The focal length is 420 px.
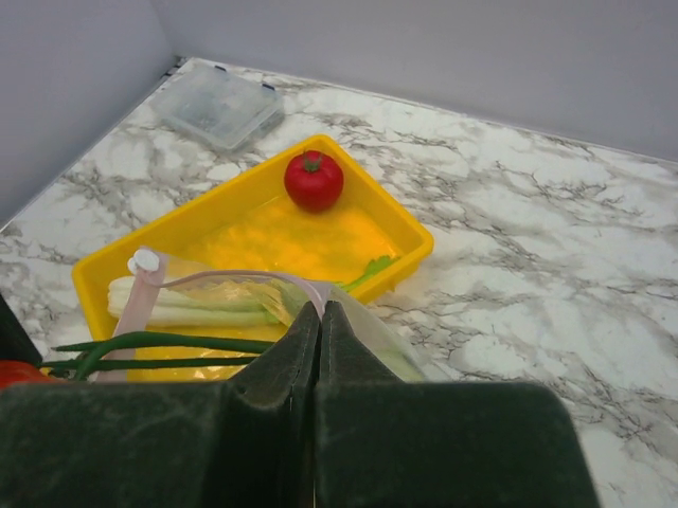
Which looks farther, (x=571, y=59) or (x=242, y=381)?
(x=571, y=59)

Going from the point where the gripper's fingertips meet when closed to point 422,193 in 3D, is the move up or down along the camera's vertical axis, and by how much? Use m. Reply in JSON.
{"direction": "up", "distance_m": 0.109}

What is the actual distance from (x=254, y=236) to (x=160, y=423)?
1.813ft

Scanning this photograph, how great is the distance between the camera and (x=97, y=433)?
0.104ft

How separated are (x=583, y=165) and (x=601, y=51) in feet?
0.488

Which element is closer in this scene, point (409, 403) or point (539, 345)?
point (409, 403)

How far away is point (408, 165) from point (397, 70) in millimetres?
177

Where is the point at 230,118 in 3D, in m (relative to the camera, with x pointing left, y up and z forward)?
(0.181, 0.225, 0.675)

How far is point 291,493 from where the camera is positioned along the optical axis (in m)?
0.071

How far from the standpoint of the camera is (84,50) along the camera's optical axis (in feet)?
2.328

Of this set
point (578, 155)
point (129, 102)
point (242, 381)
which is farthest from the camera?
point (129, 102)

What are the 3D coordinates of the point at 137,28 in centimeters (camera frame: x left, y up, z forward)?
(39.2, 43.7, 78.7)

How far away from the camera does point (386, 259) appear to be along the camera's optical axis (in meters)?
0.529

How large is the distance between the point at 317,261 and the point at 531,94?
40.2 centimetres

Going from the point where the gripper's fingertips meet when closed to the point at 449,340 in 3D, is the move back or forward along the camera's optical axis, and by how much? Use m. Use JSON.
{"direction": "forward", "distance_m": 0.320}

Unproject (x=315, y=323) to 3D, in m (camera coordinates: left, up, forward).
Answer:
(0.008, -0.019, 0.121)

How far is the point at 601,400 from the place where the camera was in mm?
418

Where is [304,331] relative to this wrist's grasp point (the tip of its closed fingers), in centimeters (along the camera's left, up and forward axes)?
(0.4, -0.1, -3.7)

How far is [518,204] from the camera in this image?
563 mm

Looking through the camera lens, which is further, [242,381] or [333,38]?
[333,38]

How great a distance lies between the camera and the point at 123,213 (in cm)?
62.6

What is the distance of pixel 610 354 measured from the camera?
0.442m

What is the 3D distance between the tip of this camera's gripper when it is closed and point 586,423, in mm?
388

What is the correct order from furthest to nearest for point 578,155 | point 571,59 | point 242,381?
1. point 578,155
2. point 571,59
3. point 242,381

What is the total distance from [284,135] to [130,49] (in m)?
0.383

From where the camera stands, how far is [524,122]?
2.115ft

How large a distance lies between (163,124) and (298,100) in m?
0.244
